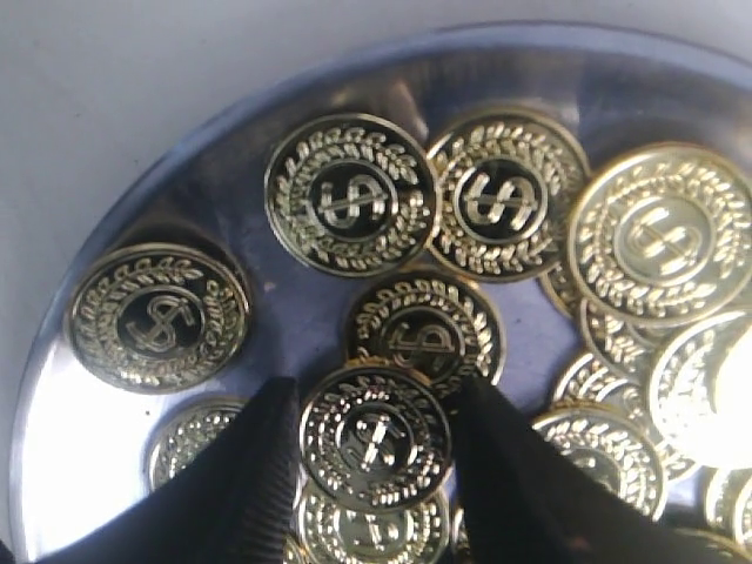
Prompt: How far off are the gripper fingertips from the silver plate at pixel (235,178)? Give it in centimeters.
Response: 5.7 cm

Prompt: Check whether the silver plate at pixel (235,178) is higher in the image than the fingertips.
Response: yes

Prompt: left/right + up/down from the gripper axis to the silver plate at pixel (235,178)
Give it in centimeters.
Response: left by 2.8 cm, up by 4.9 cm

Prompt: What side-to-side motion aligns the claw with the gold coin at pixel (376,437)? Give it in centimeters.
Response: left by 0.1 cm

